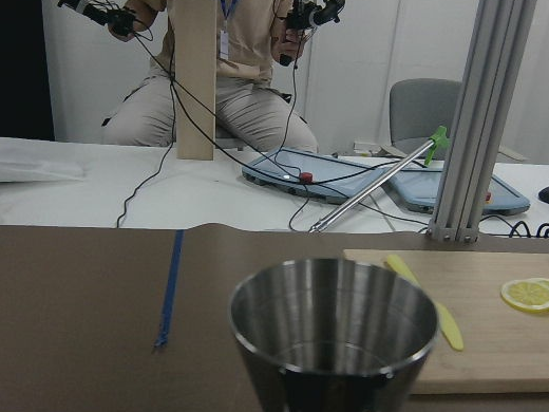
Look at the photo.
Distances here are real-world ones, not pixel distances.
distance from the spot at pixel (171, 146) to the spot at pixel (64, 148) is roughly 29.6 centimeters
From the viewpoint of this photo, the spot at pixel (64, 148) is 115.5 centimeters away.
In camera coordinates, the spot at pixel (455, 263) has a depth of 62.5 centimeters.
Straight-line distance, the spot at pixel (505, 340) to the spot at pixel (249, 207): 62.8 centimeters.
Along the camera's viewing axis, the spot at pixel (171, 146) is 136.8 centimeters out.
